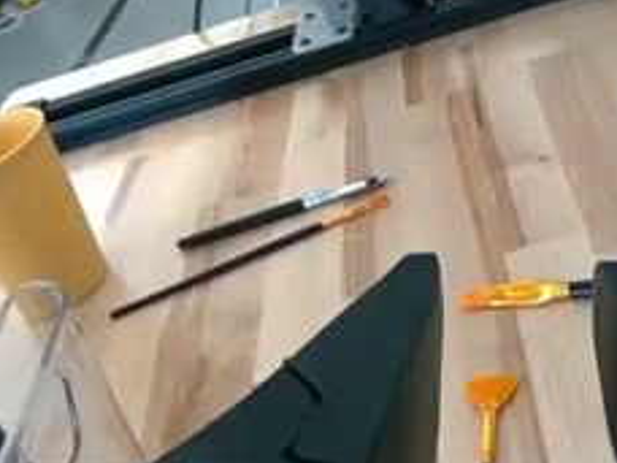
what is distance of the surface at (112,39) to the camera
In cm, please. About 329.3 cm.
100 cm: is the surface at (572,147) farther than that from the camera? No.
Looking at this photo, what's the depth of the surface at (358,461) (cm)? Estimated at 6.2 cm.
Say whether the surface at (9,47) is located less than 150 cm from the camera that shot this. No.
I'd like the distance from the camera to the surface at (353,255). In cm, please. It's roughly 50.8 cm from the lens.
